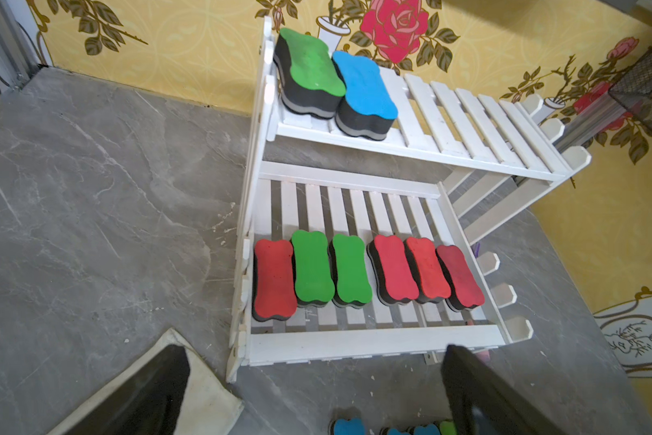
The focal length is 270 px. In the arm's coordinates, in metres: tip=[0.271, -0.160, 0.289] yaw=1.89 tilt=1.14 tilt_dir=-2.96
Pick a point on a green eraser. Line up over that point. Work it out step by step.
Green eraser: at (310, 64)
Where the gripper would land: (240, 407)
Gap right in the image ≈ -0.005 m, ignoring height (the point only appears right of the landing spot because of the viewpoint)
Gap up in the image ≈ 0.161 m
Image right, in the arm's axes = (cos(yaw), sin(yaw)) = (cos(1.89), sin(1.89)) = (-0.314, 0.949)
Image up, in the arm's axes = (-sin(yaw), cos(yaw)) = (-0.949, -0.314)
Move = gap right · image right + gap up · image up = -0.005 · (-0.314, 0.949) + 0.161 · (-0.949, -0.314) = (-0.151, -0.055) m
New position = tip + move = (0.271, -0.160) + (-0.151, -0.055) = (0.120, -0.215) m
Distance to move = √((-0.151)² + (-0.055)²) = 0.161 m
Lined up already (within 0.02 m)? 0.161 ≥ 0.02, so no
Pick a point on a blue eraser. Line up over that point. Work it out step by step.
Blue eraser: at (369, 85)
Where the gripper would land: (240, 407)
Gap right in the image ≈ 0.040 m
Gap up in the image ≈ 0.162 m
Image right, in the arm's axes = (cos(yaw), sin(yaw)) = (cos(1.89), sin(1.89)) = (-0.314, 0.949)
Image up, in the arm's axes = (-sin(yaw), cos(yaw)) = (-0.949, -0.314)
Move = gap right · image right + gap up · image up = 0.040 · (-0.314, 0.949) + 0.162 · (-0.949, -0.314) = (-0.166, -0.013) m
New position = tip + move = (0.271, -0.160) + (-0.166, -0.013) = (0.105, -0.173) m
Distance to move = √((-0.166)² + (-0.013)²) = 0.167 m
Lined up already (within 0.02 m)? 0.167 ≥ 0.02, so no
